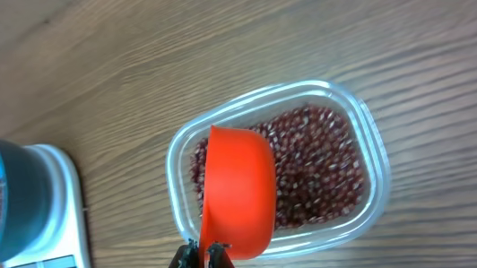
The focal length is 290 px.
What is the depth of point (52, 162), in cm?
37.8
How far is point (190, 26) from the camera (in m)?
0.346
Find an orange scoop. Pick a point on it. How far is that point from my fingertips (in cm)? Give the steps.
Where the fingertips would meet: pixel (208, 261), depth: about 9.5 cm
Orange scoop: pixel (238, 218), depth: about 11.1 cm
Forward = object depth - fingertip depth = 11.1 - 9.5 = 1.6 cm
Right of the fingertips: about 1.1 cm
Down from the fingertips: about -1.1 cm
Total distance = sqrt(forward^2 + right^2 + down^2) = sqrt(1.6^2 + 1.1^2 + (-1.1)^2) = 2.2 cm
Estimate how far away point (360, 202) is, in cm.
20.3
